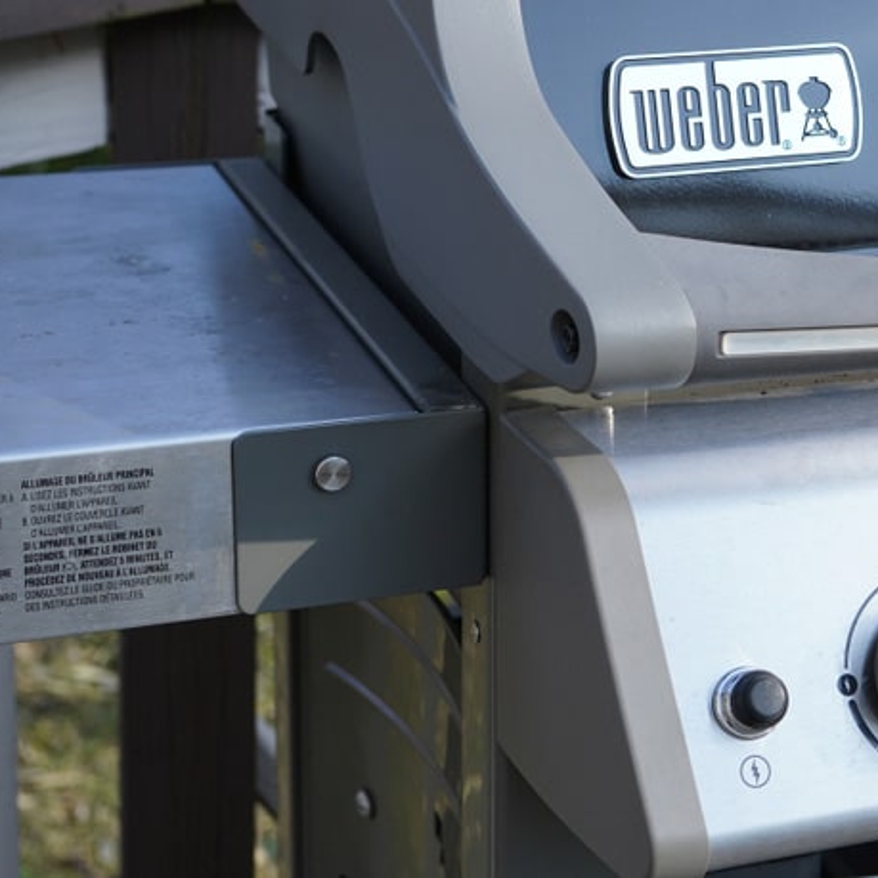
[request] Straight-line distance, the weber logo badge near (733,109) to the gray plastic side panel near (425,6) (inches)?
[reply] approx 5.8 in
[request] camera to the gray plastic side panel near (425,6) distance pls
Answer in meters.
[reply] 1.390 m or so.
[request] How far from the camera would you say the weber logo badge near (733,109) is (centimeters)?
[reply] Estimated at 142.7 cm.
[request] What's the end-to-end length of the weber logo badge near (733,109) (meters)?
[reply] Best guess, 0.115 m.
